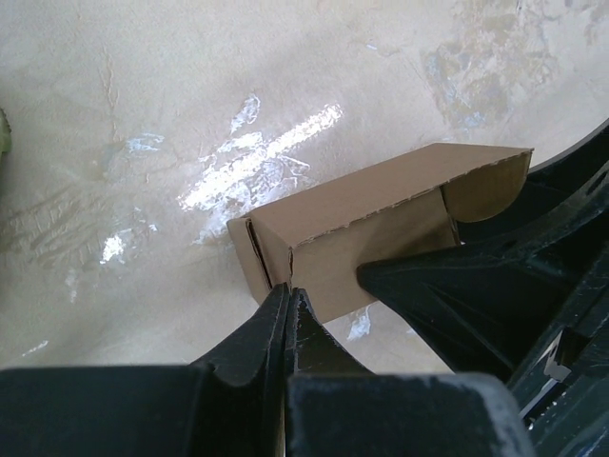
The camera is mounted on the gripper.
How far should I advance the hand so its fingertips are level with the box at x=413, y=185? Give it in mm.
42 mm

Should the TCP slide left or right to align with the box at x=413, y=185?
right

